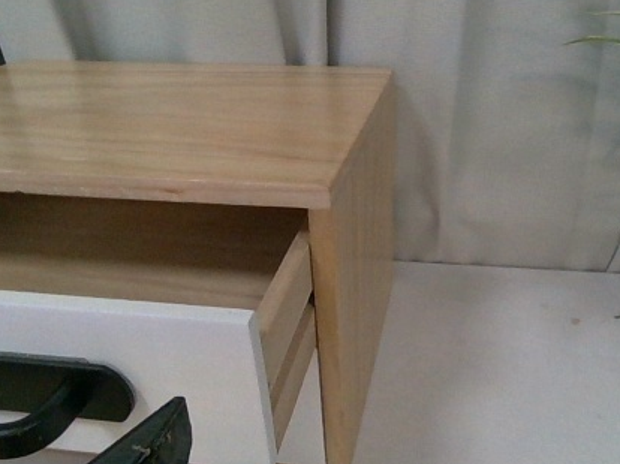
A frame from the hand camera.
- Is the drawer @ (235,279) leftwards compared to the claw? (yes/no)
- Yes.
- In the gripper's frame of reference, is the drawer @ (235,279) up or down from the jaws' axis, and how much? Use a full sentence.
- The up/down move of the end effector in its own frame that lines it up with the drawer @ (235,279) is 11.3 cm down.
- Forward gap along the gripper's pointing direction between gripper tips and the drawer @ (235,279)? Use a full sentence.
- The fingertips would draw even with the drawer @ (235,279) after a forward move of 23.8 cm.
